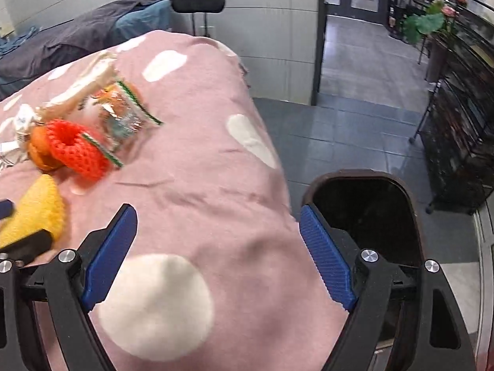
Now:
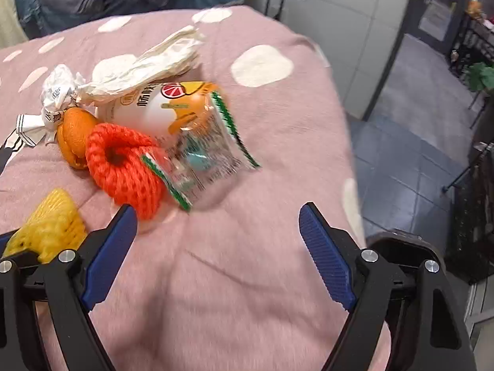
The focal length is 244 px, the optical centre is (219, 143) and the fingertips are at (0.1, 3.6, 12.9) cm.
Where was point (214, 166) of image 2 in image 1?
[132, 133]
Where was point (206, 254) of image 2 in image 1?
[126, 179]
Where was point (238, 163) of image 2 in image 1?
[144, 123]
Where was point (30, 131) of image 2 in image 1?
[9, 154]
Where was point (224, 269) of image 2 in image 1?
[137, 183]
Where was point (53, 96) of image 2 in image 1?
[21, 122]
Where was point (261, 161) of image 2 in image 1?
[163, 119]
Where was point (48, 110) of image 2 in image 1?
[20, 133]
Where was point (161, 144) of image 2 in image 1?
[95, 128]
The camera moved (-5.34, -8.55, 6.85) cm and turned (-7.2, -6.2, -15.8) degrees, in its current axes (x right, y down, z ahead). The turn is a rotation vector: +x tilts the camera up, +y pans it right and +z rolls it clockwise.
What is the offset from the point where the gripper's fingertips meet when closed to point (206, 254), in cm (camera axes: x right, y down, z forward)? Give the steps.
Match in image 1: (126, 179)
Lens distortion: small
Corrected for the turn = (126, 179) rotated by (7.2, 6.2, 15.8) degrees = (153, 126)
Disparity in y = 126 − 254 = -128 px
Pixels from centre = 126 − 143 = -17 px
Depth = (focal length × move down − pixels from centre × move ahead) ÷ disparity = (244 × (-8.55) − (-17) × 6.85) ÷ (-128) = (-2086.2 − (-116.45)) ÷ (-128) = -1969.75 ÷ (-128) = 15.4 cm
Right of the camera ≈ -0.9 cm
Down from the camera ≈ 7.5 cm
Offset = (right, down, depth) − fingertips = (-0.9, 7.5, 15.4) − (0.1, 3.6, 12.9) = (-1.0, 3.9, 2.5) cm
Would closing now pinch that exact spot? no
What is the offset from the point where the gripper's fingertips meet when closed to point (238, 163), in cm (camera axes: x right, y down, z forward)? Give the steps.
Match in image 1: (144, 123)
Lens distortion: small
Corrected for the turn = (144, 123) rotated by (7.2, 6.2, 15.8) degrees = (183, 77)
Disparity in y = 77 − 163 = -86 px
Pixels from centre = 77 − 143 = -66 px
Depth = (focal length × move down − pixels from centre × move ahead) ÷ disparity = (244 × (-8.55) − (-66) × 6.85) ÷ (-86) = (-2086.2 − (-452.1)) ÷ (-86) = -1634.1 ÷ (-86) = 19.0 cm
Right of the camera = (x − centre x) × depth ÷ focal length = (238 − 219) × 19.0 ÷ 244 = 1.5 cm
Down from the camera = (y − centre y) × depth ÷ focal length = (163 − 143) × 19.0 ÷ 244 = 1.6 cm
Offset = (right, down, depth) − fingertips = (1.5, 1.6, 19.0) − (0.1, 3.6, 12.9) = (1.4, -2.0, 6.1) cm
Would closing now pinch that exact spot? no
